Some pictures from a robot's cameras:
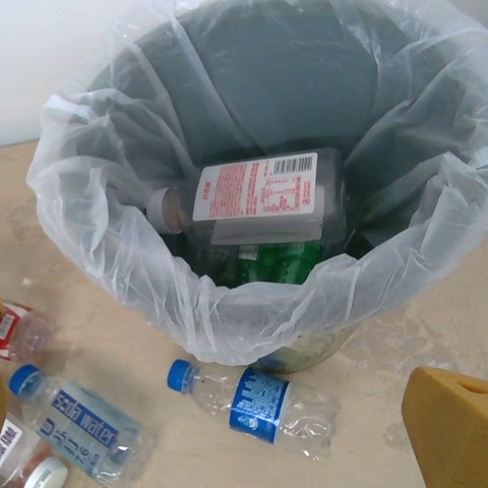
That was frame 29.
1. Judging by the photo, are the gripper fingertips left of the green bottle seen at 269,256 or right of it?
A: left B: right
A
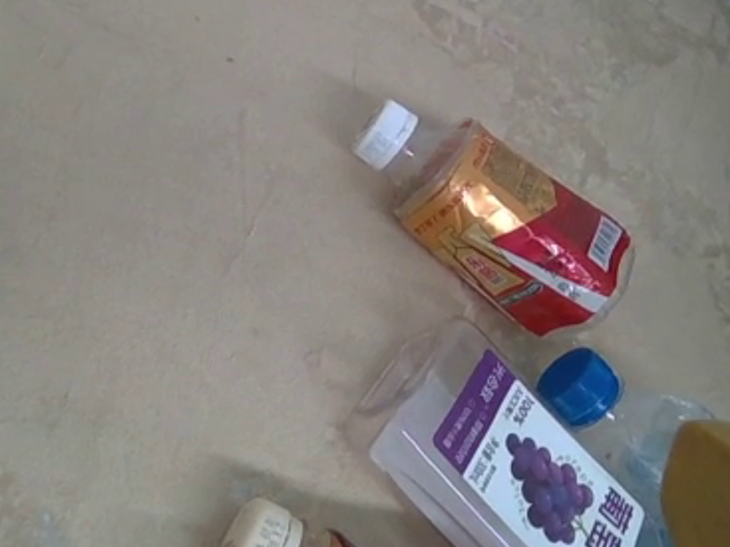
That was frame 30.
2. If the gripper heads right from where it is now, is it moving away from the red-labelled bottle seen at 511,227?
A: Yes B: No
B
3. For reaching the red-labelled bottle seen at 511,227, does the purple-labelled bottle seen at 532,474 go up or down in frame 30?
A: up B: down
A
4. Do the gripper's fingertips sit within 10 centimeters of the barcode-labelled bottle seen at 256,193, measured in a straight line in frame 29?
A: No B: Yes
A
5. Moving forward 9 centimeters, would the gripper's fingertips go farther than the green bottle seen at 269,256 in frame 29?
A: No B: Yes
A
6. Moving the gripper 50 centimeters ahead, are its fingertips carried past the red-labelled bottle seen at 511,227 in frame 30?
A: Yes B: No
A
